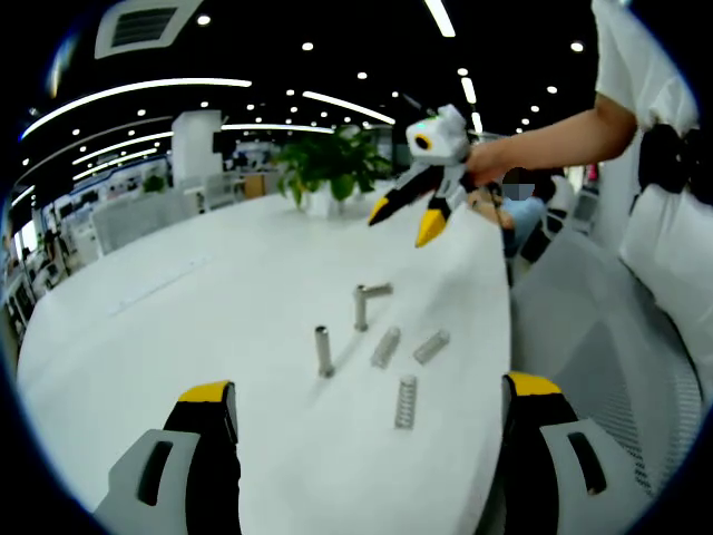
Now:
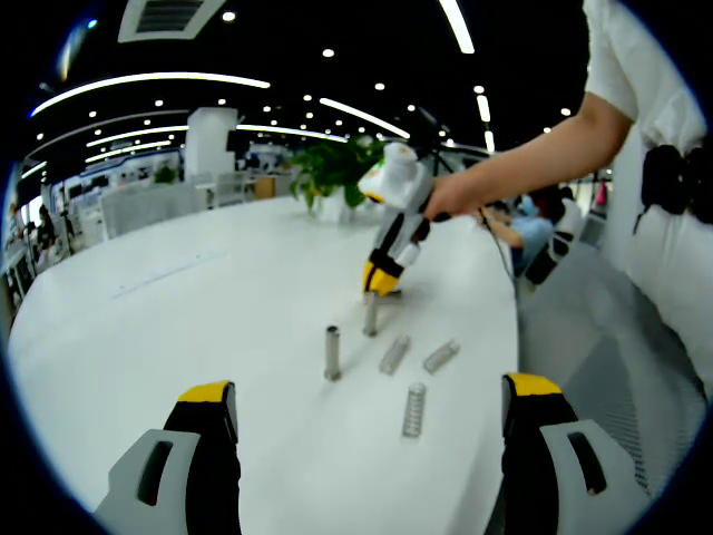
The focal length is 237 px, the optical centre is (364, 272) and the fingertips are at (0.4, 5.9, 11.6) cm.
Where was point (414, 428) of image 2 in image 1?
[407, 420]
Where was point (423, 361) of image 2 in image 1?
[414, 352]
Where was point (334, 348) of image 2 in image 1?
[324, 346]
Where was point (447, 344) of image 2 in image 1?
[437, 334]
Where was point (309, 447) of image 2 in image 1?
[306, 444]
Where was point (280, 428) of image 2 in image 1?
[277, 428]
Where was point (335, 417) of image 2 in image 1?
[330, 413]
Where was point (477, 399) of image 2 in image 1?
[469, 389]
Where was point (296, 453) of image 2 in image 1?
[294, 450]
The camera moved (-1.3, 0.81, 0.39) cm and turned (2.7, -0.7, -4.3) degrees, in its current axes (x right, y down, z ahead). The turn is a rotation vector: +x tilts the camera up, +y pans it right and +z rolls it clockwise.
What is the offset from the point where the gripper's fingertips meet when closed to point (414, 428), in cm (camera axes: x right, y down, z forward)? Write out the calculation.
Same point in image 1: (407, 420)
Lens distortion: too large to triangulate
Estimated depth ≈ 16.4 cm
Right of the camera ≈ 4.2 cm
Down from the camera ≈ 13.2 cm
Offset = (right, down, depth) - fingertips = (4.2, 13.2, 16.4) - (0.4, 5.9, 11.6) = (3.8, 7.3, 4.8) cm
Would the fingertips close on that exact spot? no
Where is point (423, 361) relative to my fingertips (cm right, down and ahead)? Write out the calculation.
Same point in image 1: (414, 352)
Lens distortion: too large to triangulate
Estimated depth ≈ 23.9 cm
Right of the camera ≈ 6.5 cm
Down from the camera ≈ 9.7 cm
Offset = (right, down, depth) - fingertips = (6.5, 9.7, 23.9) - (0.4, 5.9, 11.6) = (6.1, 3.8, 12.3) cm
Would the fingertips close on that exact spot? no
